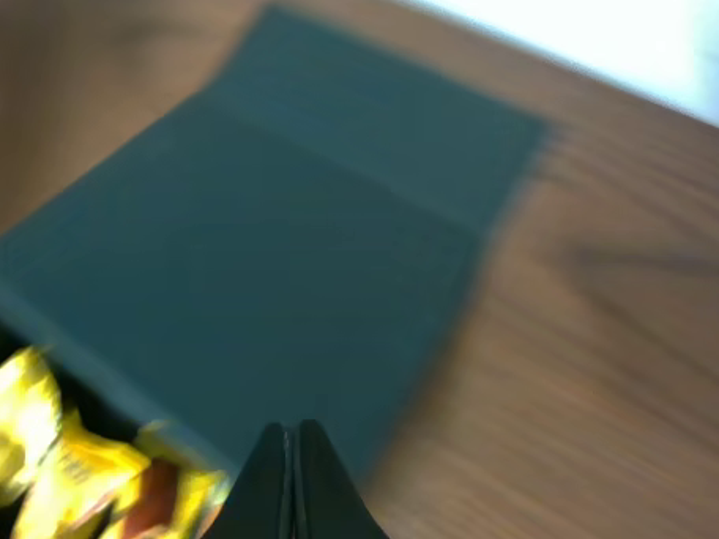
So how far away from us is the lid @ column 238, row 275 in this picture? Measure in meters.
The lid @ column 238, row 275 sits 0.248 m from the camera.
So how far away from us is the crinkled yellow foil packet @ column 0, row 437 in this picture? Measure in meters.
The crinkled yellow foil packet @ column 0, row 437 sits 0.274 m from the camera.
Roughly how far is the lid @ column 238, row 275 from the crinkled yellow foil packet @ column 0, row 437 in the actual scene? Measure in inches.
As the crow flies, the lid @ column 238, row 275 to the crinkled yellow foil packet @ column 0, row 437 is 6.3 in.
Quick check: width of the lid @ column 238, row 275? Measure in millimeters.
The real width of the lid @ column 238, row 275 is roughly 200 mm.
